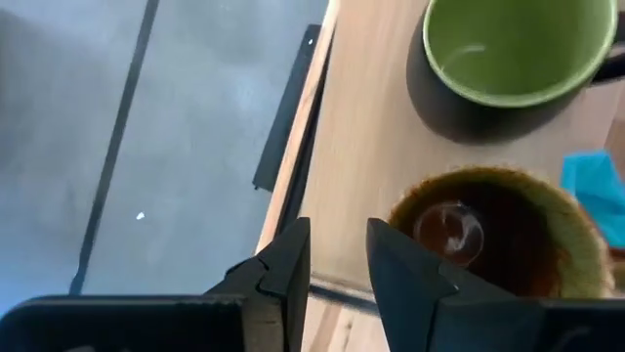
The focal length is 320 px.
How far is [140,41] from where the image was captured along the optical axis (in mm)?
1480

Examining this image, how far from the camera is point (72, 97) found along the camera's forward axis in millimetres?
1593

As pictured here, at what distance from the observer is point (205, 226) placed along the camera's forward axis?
137.3 centimetres

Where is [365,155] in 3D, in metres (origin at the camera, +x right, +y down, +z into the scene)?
(0.045, -0.020, 0.282)

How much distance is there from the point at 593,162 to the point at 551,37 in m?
0.240

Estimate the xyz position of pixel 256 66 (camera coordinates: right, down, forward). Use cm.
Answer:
(-24.2, -46.3, 131.0)

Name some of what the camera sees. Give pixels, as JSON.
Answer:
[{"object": "brown mug", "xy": [493, 235]}]

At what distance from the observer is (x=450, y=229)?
25.8 cm

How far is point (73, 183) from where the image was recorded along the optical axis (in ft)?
5.188

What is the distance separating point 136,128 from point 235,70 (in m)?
0.569

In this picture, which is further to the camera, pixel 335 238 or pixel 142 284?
pixel 142 284

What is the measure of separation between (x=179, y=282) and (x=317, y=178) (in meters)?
1.343

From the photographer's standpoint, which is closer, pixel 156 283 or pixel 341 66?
pixel 341 66

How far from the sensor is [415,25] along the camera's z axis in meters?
0.274

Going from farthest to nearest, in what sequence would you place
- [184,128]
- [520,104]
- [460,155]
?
[184,128] > [460,155] > [520,104]

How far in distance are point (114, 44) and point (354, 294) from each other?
1772mm

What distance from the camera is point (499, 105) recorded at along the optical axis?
0.156 meters

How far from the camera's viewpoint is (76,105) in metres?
1.585
